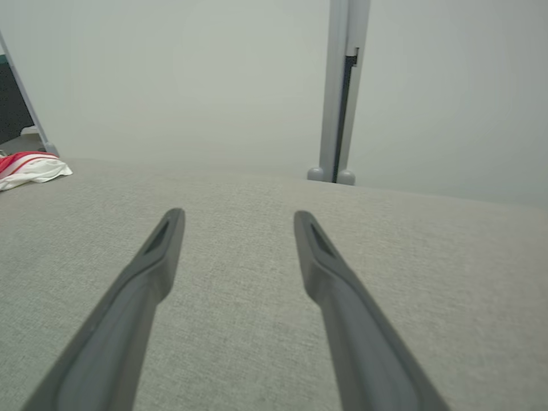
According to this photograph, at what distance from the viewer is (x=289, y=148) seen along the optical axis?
67.7cm

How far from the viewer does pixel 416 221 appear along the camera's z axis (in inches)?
12.53

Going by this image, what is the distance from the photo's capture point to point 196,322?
20.7cm

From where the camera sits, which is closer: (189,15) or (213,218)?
(213,218)

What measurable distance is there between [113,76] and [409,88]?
0.721 meters

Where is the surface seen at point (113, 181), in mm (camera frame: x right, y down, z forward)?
(-252, -39, 413)

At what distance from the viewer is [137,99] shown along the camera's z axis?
72.3 cm

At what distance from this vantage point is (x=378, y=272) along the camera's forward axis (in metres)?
0.250

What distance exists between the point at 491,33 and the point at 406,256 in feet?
1.452

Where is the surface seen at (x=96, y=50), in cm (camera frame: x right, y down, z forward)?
(-46.8, -41.2, 67.6)

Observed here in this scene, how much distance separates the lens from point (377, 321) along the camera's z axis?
6.7 cm

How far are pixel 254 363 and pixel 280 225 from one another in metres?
0.149

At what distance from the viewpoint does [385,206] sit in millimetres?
347

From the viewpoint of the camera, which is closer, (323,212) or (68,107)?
(323,212)

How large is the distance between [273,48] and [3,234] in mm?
554

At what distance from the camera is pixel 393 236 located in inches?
11.57

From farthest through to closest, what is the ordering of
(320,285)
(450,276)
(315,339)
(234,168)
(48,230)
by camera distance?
(234,168)
(48,230)
(450,276)
(315,339)
(320,285)

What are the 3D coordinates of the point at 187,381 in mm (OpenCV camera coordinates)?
(-56, 114, 175)

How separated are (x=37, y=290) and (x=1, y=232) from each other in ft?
0.473

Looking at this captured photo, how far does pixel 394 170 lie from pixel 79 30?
2.814 feet

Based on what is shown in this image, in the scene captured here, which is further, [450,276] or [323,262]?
[450,276]

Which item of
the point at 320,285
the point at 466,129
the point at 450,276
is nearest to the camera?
the point at 320,285

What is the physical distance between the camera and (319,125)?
0.630m
